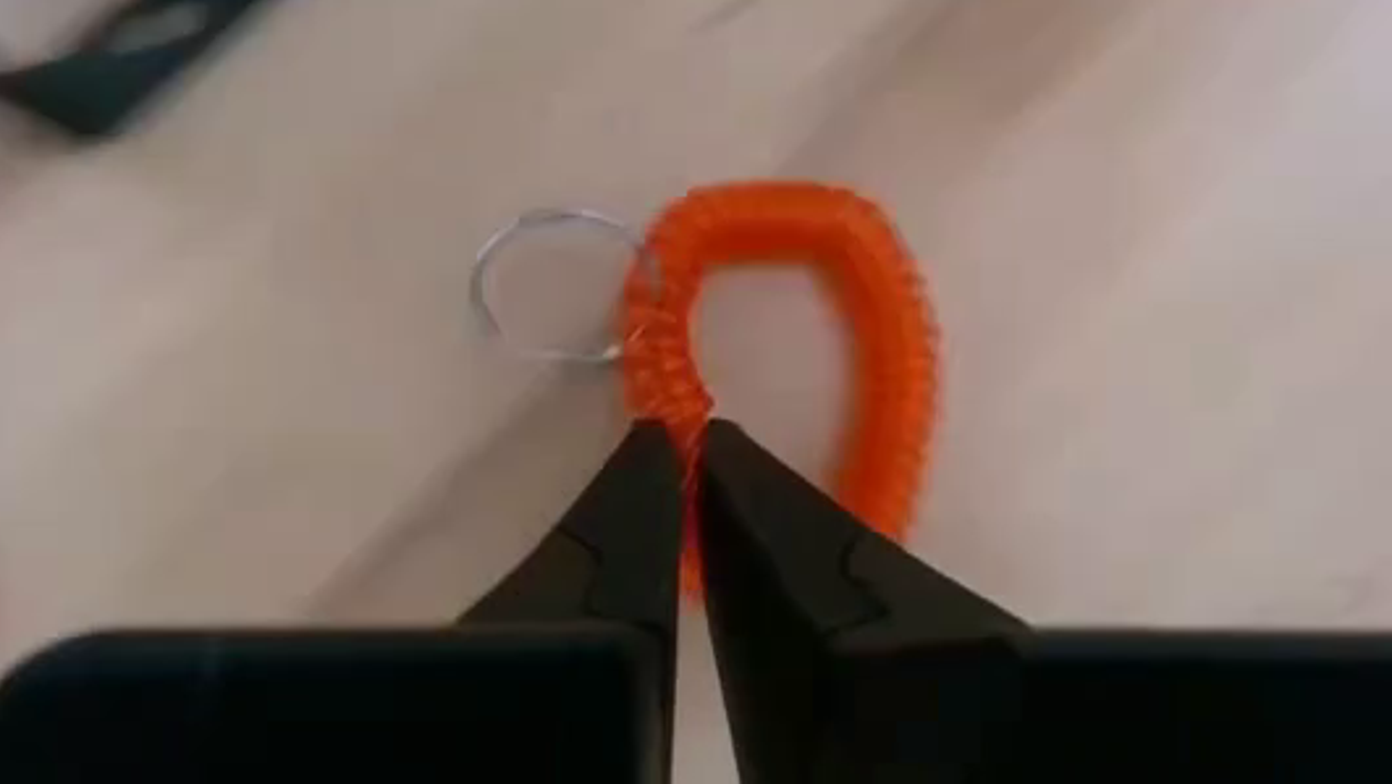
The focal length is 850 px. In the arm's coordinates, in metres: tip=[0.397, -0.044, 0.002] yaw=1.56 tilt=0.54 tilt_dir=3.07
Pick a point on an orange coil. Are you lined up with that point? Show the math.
Orange coil: pixel (756, 221)
Going straight down, the gripper lands at: (680, 468)
Error right in the picture ≈ 0.010 m
Error up in the picture ≈ 0.034 m
Picture right, in the arm's axes = (cos(yaw), sin(yaw)) = (cos(1.56), sin(1.56)) = (0.011, 1.000)
Picture up, in the arm's axes = (-sin(yaw), cos(yaw)) = (-1.000, 0.011)
Move = error right × picture right + error up × picture up = 0.010 × (0.011, 1.000) + 0.034 × (-1.000, 0.011) = (-0.034, 0.010) m
New position = tip + move = (0.397, -0.044) + (-0.034, 0.010) = (0.363, -0.034) m
Distance to move = √((-0.034)² + 0.010²) = 0.035 m
Lined up (within 0.02 m)? 0.035 ≥ 0.02, so no
